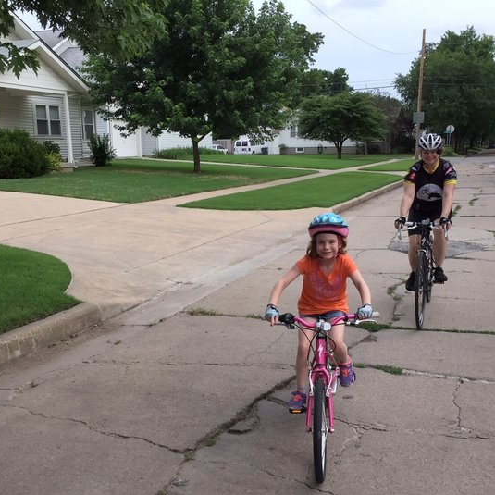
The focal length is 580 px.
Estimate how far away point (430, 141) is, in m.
6.129
